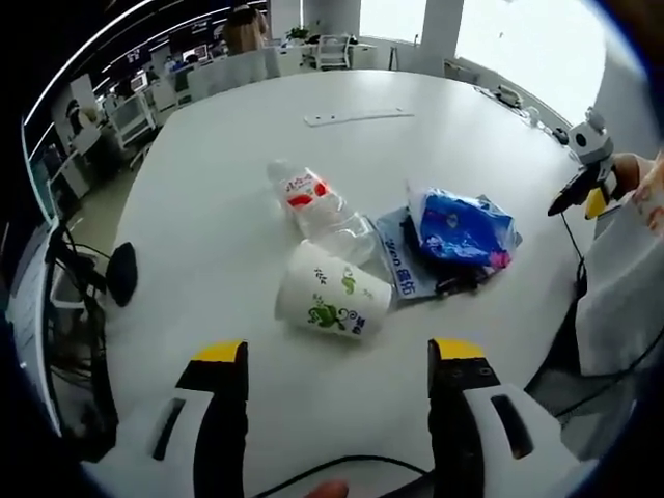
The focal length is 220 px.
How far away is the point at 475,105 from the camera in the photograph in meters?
0.66

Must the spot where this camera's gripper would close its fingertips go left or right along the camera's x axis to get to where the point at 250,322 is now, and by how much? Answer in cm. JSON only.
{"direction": "left", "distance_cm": 8.6}

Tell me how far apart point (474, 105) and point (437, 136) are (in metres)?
0.56

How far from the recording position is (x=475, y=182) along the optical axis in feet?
1.10

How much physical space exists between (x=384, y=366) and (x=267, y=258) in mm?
169

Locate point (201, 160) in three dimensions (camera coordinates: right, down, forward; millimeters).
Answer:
(-277, -175, 358)

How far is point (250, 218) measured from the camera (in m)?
0.27

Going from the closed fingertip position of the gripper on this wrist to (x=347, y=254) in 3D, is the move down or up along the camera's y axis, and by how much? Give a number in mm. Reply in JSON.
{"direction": "up", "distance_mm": 43}

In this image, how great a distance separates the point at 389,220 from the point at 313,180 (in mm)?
101

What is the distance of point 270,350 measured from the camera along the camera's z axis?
0.18 meters

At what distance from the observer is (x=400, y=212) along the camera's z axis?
0.875 ft

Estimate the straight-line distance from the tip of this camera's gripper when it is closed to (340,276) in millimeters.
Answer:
48

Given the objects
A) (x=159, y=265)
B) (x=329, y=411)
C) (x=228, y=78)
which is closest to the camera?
(x=329, y=411)

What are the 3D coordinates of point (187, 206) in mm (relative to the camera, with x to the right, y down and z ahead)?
(-241, -63, 286)

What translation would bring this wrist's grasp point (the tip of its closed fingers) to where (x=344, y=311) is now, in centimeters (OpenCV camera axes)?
(0.7, -0.3, 3.2)

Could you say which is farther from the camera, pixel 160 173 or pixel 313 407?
pixel 160 173

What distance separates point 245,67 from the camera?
68.7 cm

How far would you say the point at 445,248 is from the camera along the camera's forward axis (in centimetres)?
20.2

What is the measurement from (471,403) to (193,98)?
1.18 m

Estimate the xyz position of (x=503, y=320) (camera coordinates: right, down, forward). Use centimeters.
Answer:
(19.8, 8.8, 19.7)

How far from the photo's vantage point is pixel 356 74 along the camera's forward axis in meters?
0.74

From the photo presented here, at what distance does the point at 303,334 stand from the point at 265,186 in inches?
8.67

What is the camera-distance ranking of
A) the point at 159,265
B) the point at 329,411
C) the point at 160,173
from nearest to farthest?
the point at 329,411 < the point at 159,265 < the point at 160,173

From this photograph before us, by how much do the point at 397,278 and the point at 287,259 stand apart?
120 mm

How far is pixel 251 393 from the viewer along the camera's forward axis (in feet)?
0.52

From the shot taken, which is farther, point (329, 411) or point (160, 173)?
point (160, 173)

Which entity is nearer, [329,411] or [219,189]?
[329,411]
